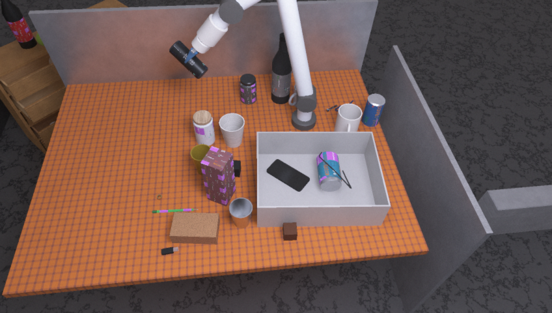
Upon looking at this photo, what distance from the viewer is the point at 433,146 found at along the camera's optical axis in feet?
4.62

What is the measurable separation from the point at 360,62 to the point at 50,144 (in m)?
1.29

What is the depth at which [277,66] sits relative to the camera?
1.45 m

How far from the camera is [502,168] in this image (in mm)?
2303

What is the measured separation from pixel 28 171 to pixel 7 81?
1.682ft

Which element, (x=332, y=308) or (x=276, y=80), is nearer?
(x=276, y=80)

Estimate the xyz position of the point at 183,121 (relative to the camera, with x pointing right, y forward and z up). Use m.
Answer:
(-0.361, 1.514, 0.135)

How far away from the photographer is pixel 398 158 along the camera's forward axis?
1.72 meters

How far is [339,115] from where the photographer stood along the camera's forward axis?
1415mm

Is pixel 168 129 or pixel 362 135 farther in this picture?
pixel 168 129

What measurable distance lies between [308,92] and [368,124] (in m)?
0.30

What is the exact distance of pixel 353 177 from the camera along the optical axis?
137.0 centimetres

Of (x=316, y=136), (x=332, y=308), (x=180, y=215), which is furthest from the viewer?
(x=332, y=308)

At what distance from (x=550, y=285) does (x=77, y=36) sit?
2.36 m

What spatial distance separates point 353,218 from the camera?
1.21m

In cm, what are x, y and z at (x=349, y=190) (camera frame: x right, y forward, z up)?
(25.4, 133.5, -11.7)

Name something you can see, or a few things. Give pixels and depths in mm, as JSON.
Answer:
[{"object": "jar", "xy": [327, 173], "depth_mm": 1287}, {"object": "box", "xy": [194, 228], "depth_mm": 1176}, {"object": "cup", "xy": [241, 210], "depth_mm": 1247}]

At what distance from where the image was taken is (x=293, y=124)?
1.50m
